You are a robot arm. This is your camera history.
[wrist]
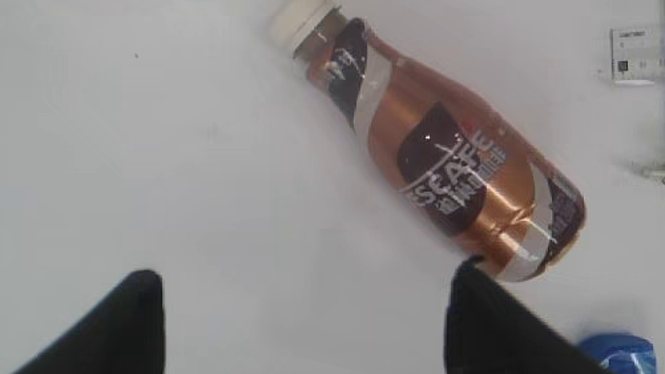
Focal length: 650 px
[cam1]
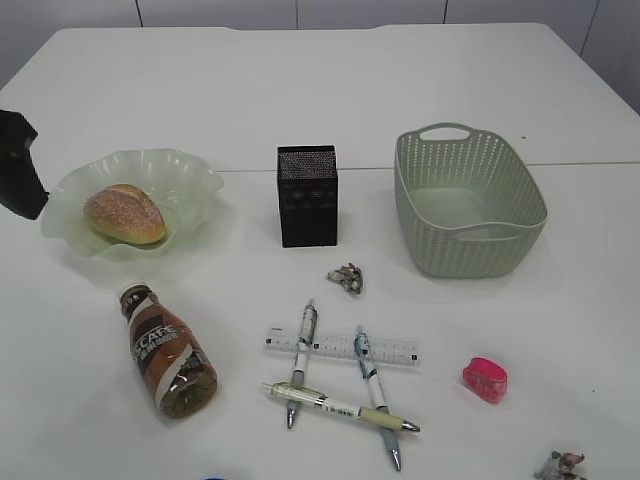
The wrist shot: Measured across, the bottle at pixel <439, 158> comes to 52 millimeters.
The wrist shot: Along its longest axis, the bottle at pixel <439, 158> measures 160 millimeters.
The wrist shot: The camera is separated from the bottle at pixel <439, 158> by 278 millimeters.
